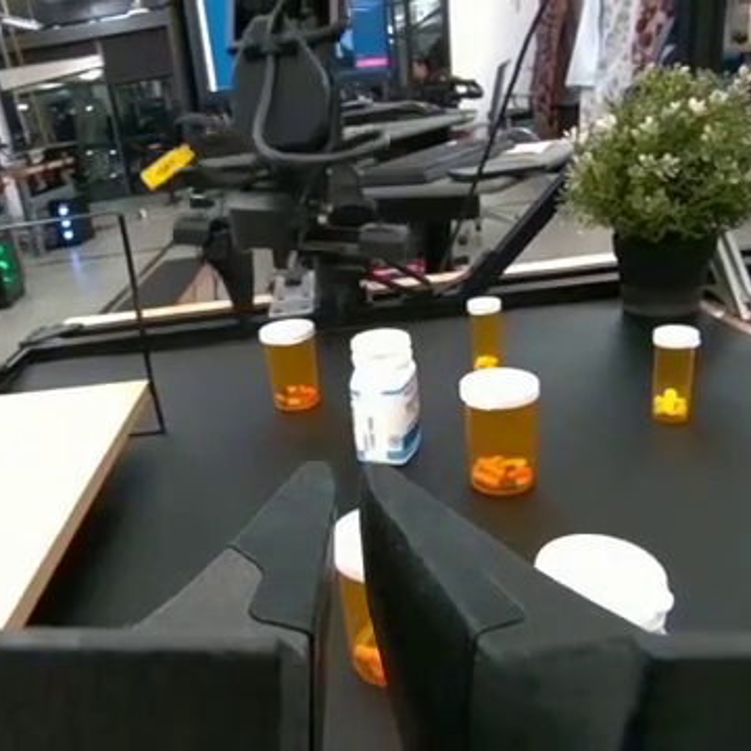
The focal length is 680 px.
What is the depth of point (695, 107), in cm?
53.0
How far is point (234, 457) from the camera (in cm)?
50.6
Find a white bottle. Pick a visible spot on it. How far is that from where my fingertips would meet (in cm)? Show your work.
Where the fingertips would meet: at (342, 500), depth ≈ 11.0 cm
White bottle: at (386, 405), depth ≈ 44.1 cm
Ahead = object depth − fingertip depth = 44.1 − 11.0 = 33.1 cm
Right of the fingertips ≈ 6.0 cm
Down from the fingertips ≈ -0.4 cm
Distance = √(ahead² + right² + down²) = √(33.1² + 6.0² + (-0.4)²) = 33.6 cm
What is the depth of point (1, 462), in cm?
44.8
